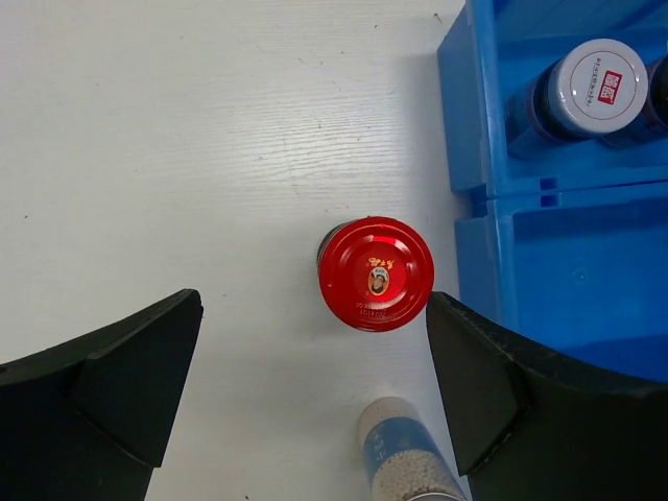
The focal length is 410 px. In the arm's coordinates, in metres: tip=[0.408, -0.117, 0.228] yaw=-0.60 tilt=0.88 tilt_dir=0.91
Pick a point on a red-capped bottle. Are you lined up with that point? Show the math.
Red-capped bottle: pixel (374, 260)
Where the gripper would land if it went straight down: (304, 270)
Error right in the image ≈ 0.037 m
Error up in the image ≈ 0.013 m
Image right, in the arm's axes = (cos(yaw), sin(yaw)) = (cos(-0.60), sin(-0.60)) = (0.825, -0.565)
Image up, in the arm's axes = (-sin(yaw), cos(yaw)) = (0.565, 0.825)
Move = error right × image right + error up × image up = 0.037 × (0.825, -0.565) + 0.013 × (0.565, 0.825) = (0.038, -0.010) m
Target = tip + move = (0.408, -0.117) + (0.038, -0.010) = (0.446, -0.127) m
Distance to move = √(0.038² + (-0.010)²) = 0.039 m
Lined up (within 0.02 m)? 0.039 ≥ 0.02, so no
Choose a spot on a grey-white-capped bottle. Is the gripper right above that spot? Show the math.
Grey-white-capped bottle: pixel (404, 463)
Where the gripper would land if it went straight down: (304, 270)
Error right in the image ≈ 0.065 m
Error up in the image ≈ -0.124 m
Image right, in the arm's axes = (cos(yaw), sin(yaw)) = (cos(-0.60), sin(-0.60)) = (0.825, -0.565)
Image up, in the arm's axes = (-sin(yaw), cos(yaw)) = (0.565, 0.825)
Move = error right × image right + error up × image up = 0.065 × (0.825, -0.565) + (-0.124) × (0.565, 0.825) = (-0.016, -0.139) m
Target = tip + move = (0.408, -0.117) + (-0.016, -0.139) = (0.392, -0.256) m
Distance to move = √((-0.016)² + (-0.139)²) = 0.140 m
Lined up (within 0.02 m)? 0.140 ≥ 0.02, so no
